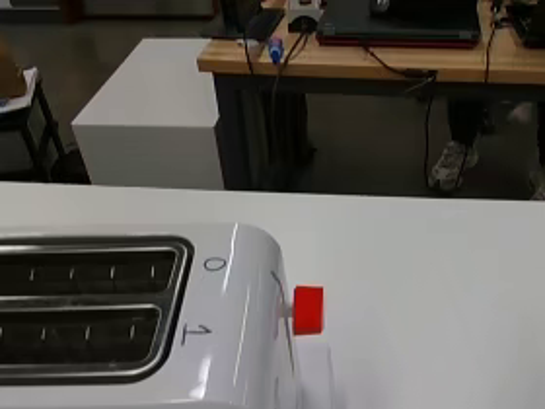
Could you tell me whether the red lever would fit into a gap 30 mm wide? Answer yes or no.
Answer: yes
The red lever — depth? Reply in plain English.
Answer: The z-distance from the camera to the red lever is 331 mm.
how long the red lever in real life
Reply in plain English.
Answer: End to end, the red lever spans about 26 mm.
